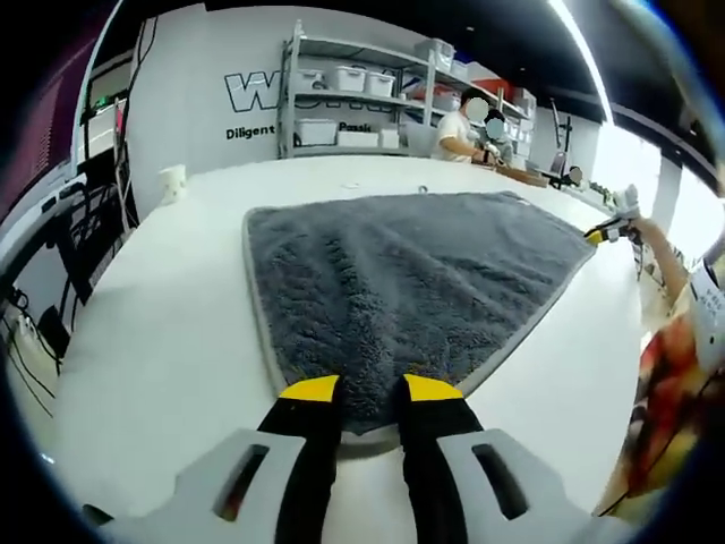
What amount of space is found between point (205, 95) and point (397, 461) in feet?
9.262

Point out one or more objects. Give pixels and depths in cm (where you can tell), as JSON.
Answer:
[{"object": "grey towel", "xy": [397, 278], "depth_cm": 20.7}, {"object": "white table", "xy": [159, 329]}]

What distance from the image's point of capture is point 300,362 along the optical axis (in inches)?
5.10

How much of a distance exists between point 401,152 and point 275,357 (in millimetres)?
2633

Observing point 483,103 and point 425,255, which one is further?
point 483,103

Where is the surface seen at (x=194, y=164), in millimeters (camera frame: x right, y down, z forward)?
(-1758, -1078, 1796)

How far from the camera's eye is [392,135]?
2456 mm

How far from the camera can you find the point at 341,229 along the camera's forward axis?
0.276 meters

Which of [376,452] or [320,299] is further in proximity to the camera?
[320,299]

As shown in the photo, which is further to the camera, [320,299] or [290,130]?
[290,130]

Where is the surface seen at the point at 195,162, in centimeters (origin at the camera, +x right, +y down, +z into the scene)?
(-174.8, -110.2, 179.6)

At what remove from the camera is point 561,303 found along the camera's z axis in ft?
0.642

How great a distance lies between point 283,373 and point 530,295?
224 mm

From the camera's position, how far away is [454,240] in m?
0.282

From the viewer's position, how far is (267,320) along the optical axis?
0.508 ft

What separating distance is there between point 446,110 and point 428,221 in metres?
3.088

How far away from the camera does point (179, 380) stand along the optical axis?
0.342 feet

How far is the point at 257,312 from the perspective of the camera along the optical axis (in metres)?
0.163
